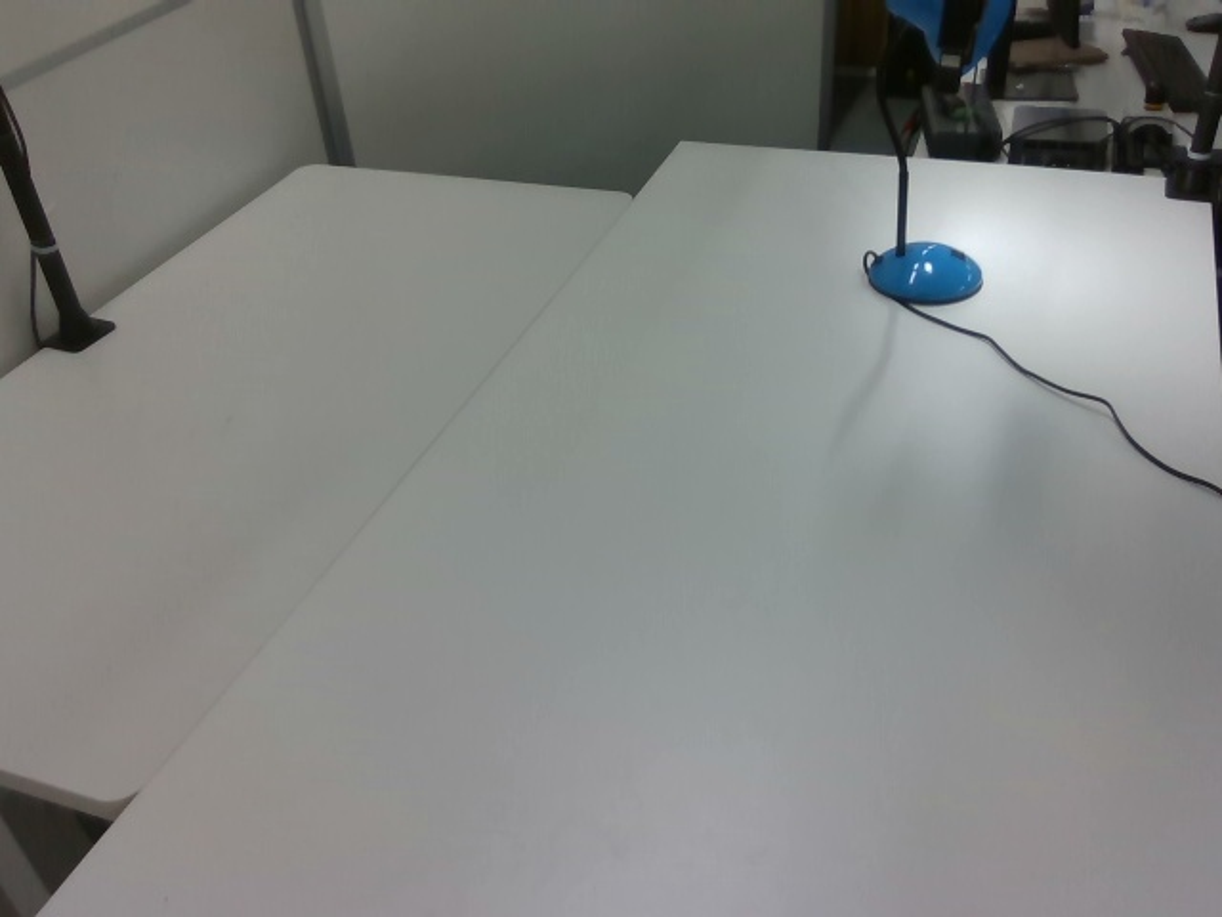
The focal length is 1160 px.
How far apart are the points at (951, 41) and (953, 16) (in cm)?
2.1
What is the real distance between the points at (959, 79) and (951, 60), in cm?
2.1
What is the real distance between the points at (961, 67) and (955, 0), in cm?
6.6
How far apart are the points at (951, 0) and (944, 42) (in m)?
0.035
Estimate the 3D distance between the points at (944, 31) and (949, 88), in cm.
5.9
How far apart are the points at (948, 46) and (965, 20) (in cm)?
2.6
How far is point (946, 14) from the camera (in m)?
1.014
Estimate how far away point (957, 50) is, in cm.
102.7
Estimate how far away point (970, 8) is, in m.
1.005
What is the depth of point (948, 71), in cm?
105.3
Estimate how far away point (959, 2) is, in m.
1.007
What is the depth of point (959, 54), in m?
1.040
